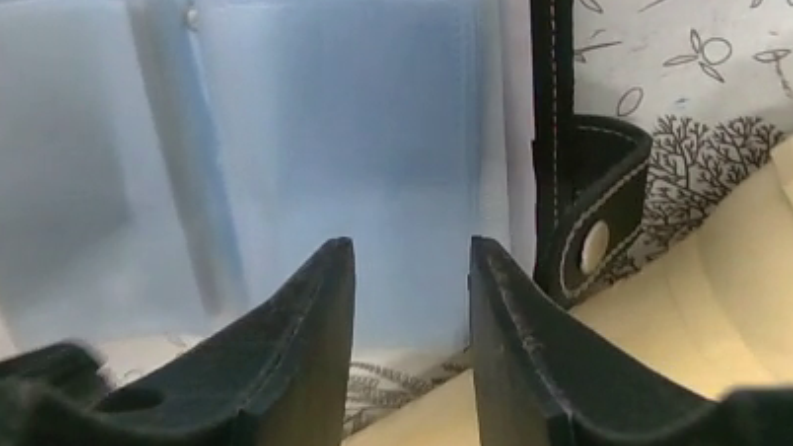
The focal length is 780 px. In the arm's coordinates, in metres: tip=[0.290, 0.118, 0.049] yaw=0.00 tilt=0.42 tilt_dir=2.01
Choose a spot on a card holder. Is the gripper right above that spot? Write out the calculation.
Card holder: at (563, 176)
Spot straight below the gripper: (433, 187)
Offset right in the image ≈ 0.028 m
Offset up in the image ≈ 0.005 m
Image right, in the arm's axes = (cos(yaw), sin(yaw)) = (cos(0.00), sin(0.00)) = (1.000, 0.000)
Image up, in the arm's axes = (-sin(yaw), cos(yaw)) = (0.000, 1.000)
Move = offset right · image right + offset up · image up = 0.028 · (1.000, 0.000) + 0.005 · (0.000, 1.000) = (0.028, 0.005) m
Goal = tip + move = (0.290, 0.118) + (0.028, 0.005) = (0.318, 0.123) m
Length of the move = √(0.028² + 0.005²) = 0.028 m
Lined up (within 0.02 m)? 0.028 ≥ 0.02, so no
